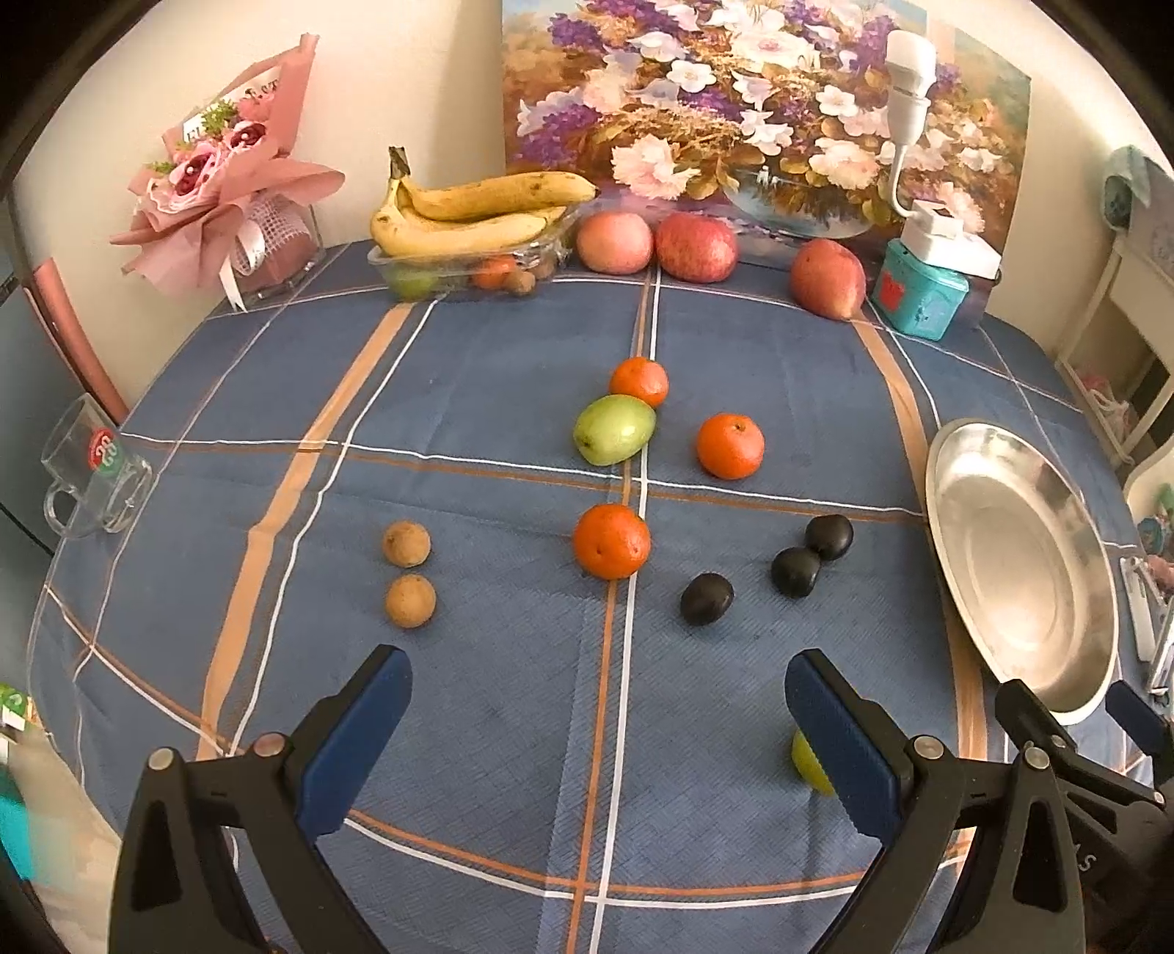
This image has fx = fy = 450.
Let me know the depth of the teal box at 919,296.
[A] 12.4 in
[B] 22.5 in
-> A
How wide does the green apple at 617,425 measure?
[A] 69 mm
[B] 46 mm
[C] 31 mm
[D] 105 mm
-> B
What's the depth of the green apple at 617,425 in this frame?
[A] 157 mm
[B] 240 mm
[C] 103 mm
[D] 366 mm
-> B
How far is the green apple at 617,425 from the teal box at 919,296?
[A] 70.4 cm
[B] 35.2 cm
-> B
